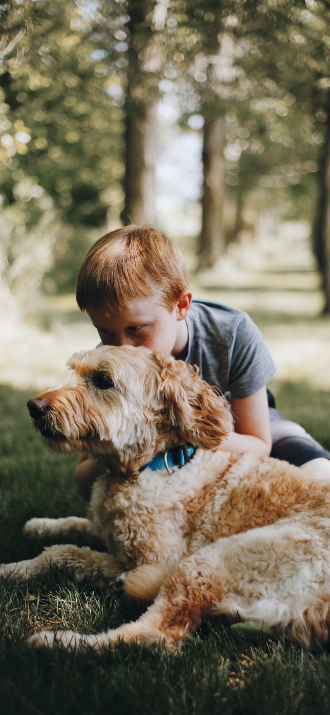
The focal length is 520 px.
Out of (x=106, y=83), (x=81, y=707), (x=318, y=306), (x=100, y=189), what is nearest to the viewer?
(x=81, y=707)

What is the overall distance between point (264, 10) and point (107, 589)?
5.06m

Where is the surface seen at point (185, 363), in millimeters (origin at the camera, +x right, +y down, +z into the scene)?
(101, 31, 2588)

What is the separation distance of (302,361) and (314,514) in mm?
5340

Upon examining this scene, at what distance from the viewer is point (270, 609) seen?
1962mm

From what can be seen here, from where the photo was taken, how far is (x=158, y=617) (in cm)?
207

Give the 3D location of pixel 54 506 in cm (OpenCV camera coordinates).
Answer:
(-73, 98, 343)

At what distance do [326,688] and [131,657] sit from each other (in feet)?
2.26

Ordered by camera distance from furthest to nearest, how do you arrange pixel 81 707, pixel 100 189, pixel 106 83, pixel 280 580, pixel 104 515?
1. pixel 100 189
2. pixel 106 83
3. pixel 104 515
4. pixel 280 580
5. pixel 81 707

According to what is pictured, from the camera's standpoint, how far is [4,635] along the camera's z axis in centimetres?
200

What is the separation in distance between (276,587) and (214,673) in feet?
1.25

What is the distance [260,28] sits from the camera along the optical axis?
533cm

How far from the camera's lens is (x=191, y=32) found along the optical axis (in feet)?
17.3

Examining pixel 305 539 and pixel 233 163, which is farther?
pixel 233 163

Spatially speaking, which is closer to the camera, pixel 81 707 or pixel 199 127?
pixel 81 707

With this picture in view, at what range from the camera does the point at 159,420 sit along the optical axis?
252 centimetres

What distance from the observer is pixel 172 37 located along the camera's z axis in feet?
18.0

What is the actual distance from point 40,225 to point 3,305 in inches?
149

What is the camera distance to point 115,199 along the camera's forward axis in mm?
25453

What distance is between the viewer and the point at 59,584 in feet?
8.17

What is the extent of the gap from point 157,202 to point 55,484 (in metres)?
29.0

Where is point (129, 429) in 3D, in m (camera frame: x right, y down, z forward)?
(-0.16, 0.33, 2.43)

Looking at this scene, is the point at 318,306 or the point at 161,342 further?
the point at 318,306
